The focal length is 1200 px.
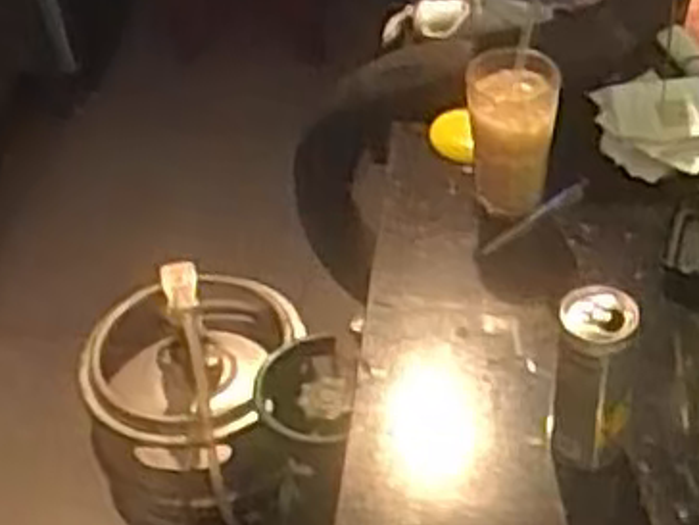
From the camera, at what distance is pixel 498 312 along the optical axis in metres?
1.005

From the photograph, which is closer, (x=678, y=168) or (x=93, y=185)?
(x=678, y=168)

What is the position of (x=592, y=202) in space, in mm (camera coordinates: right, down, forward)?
(220, -54, 1077)

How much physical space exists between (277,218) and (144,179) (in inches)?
11.39

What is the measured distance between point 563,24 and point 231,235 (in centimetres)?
107.4

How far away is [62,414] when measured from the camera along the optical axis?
6.546 ft

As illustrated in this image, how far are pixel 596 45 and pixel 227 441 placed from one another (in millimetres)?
554

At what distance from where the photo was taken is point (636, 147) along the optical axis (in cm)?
108.5

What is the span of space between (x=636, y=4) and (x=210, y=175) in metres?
1.183

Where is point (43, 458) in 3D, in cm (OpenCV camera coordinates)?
(-47.5, 31.0, 197.8)

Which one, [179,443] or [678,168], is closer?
[678,168]

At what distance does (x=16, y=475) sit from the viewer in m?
1.968

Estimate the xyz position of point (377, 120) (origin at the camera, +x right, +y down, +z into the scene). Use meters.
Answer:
(0.029, -0.140, 1.208)

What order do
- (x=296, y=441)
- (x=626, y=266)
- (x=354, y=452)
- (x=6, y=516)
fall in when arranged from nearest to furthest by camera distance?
(x=354, y=452), (x=626, y=266), (x=296, y=441), (x=6, y=516)

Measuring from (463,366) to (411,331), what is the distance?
0.172 ft

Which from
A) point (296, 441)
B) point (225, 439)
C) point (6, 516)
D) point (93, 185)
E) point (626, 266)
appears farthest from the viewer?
point (93, 185)

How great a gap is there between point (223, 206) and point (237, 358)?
923 mm

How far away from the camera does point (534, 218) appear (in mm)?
1059

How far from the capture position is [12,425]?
6.547 ft

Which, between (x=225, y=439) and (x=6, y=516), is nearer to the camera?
(x=225, y=439)

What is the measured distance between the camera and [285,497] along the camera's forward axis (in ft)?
4.108

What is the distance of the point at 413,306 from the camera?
99.6 cm

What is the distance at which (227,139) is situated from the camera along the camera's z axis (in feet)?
7.380
